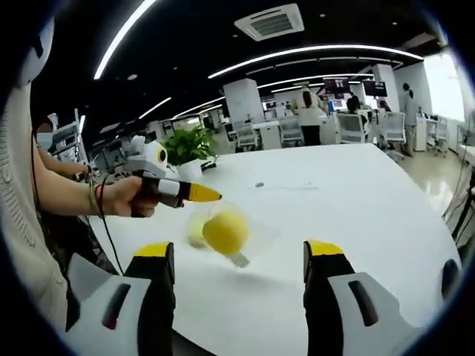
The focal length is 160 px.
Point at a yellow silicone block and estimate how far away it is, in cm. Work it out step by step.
Position in the image: (226, 230)
Edge pixels: (209, 220), (244, 243)
Size in the image = √((244 − 209)² + (243 − 220)²) = 42 px
Real size ≈ 6.7 cm
Depth = focal length × real size / size in the image = 160 × 6.7 / 42 = 25.5 cm
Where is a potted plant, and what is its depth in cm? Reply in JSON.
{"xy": [191, 146], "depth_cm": 83.2}
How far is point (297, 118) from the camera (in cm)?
261.3
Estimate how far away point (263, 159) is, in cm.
102.4
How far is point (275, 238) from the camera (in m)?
0.366
